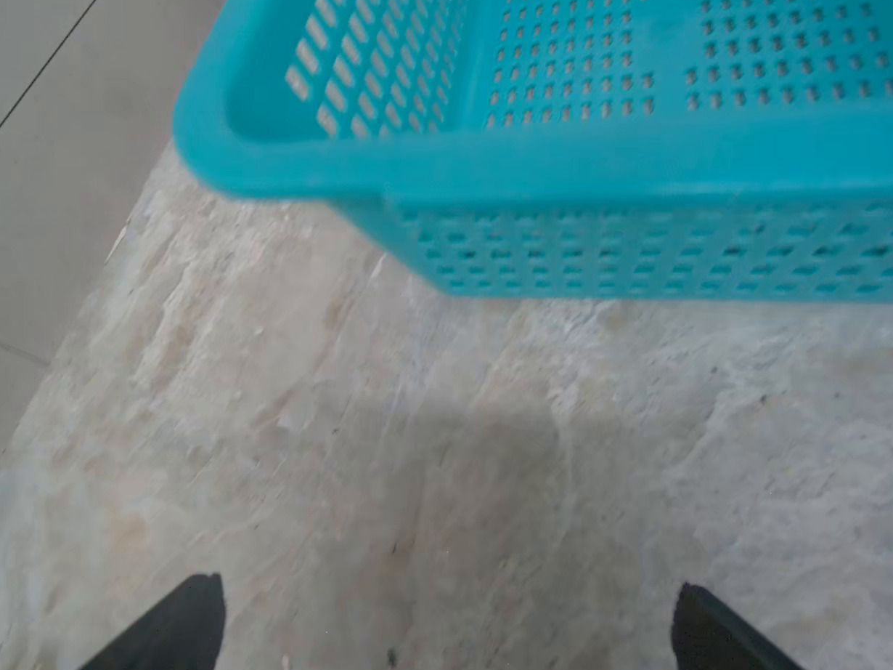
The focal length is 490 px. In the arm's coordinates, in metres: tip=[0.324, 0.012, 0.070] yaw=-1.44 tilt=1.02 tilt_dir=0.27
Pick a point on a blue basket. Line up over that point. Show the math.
Blue basket: pixel (773, 78)
Going straight down, the gripper lands at: (500, 600)
Error right in the image ≈ 0.126 m
Error up in the image ≈ 0.177 m
Image right, in the arm's axes = (cos(yaw), sin(yaw)) = (cos(-1.44), sin(-1.44)) = (0.130, -0.991)
Image up, in the arm's axes = (-sin(yaw), cos(yaw)) = (0.991, 0.130)
Move = error right × image right + error up × image up = 0.126 × (0.130, -0.991) + 0.177 × (0.991, 0.130) = (0.192, -0.102) m
Target = tip + move = (0.324, 0.012) + (0.192, -0.102) = (0.516, -0.090) m
Distance to move = √(0.192² + (-0.102)²) = 0.217 m
Lined up already (within 0.02 m)? 0.217 ≥ 0.02, so no
